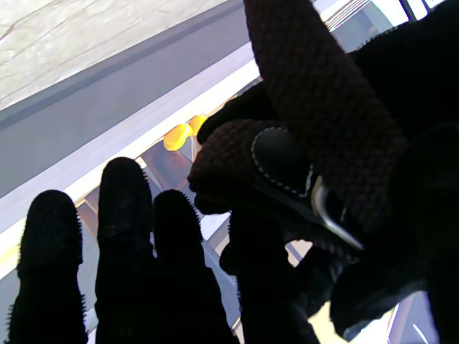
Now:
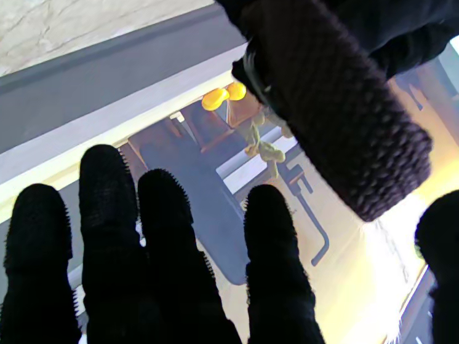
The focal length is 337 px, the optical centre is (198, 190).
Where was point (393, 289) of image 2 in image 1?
hidden
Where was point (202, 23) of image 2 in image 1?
[161, 49]
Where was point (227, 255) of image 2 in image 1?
hidden
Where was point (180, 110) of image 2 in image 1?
[142, 155]
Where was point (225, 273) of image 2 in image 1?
hidden
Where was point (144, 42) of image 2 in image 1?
[94, 82]
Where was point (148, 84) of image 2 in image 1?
[103, 130]
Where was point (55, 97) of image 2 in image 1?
out of view
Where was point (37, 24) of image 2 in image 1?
out of view
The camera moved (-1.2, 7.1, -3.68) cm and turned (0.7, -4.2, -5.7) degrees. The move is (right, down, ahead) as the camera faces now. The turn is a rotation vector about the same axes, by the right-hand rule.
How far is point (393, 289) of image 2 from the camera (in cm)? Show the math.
In image 1: hidden, so can't triangulate
Depth ≈ 60.7 cm
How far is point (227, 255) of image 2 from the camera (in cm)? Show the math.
In image 1: hidden, so can't triangulate
Depth ≈ 46.9 cm
